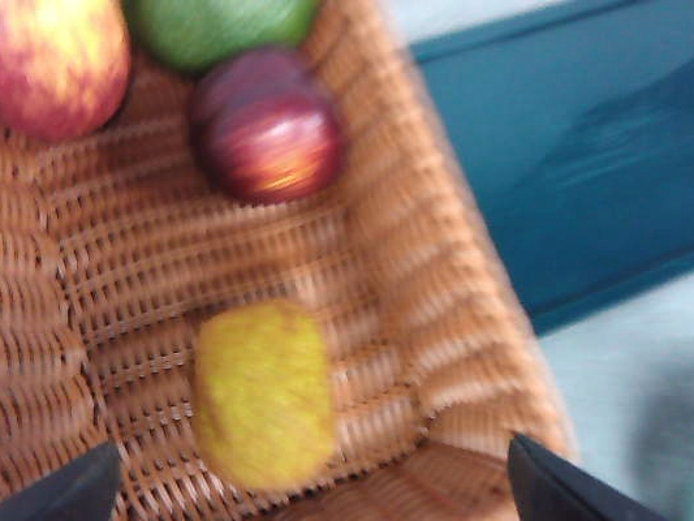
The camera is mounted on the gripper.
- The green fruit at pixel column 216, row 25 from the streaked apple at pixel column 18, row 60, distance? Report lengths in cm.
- 7.6 centimetres
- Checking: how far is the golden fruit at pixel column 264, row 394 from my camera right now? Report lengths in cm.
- 20.5 centimetres
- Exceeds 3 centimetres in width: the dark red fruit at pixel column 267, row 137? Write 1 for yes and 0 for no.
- 1
